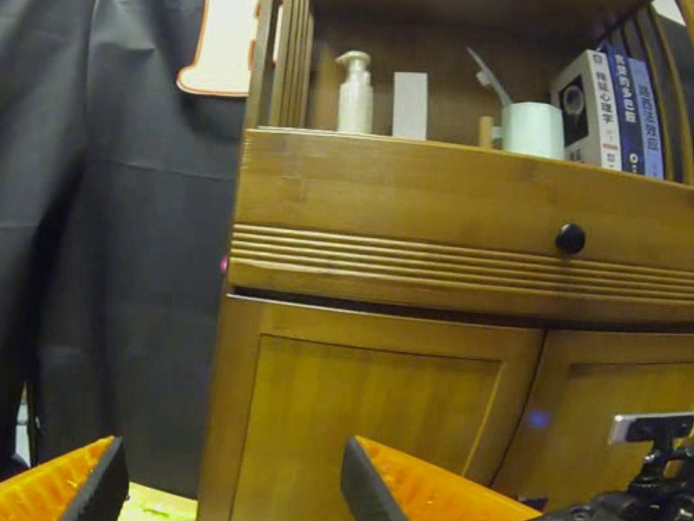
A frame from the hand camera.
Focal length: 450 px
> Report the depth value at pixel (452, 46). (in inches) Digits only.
28.0
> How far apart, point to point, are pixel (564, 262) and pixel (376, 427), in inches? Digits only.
8.3
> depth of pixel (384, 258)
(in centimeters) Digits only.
33.3
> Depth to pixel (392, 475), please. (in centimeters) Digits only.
12.4
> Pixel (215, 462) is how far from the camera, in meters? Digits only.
0.347
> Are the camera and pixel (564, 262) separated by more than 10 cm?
Yep.
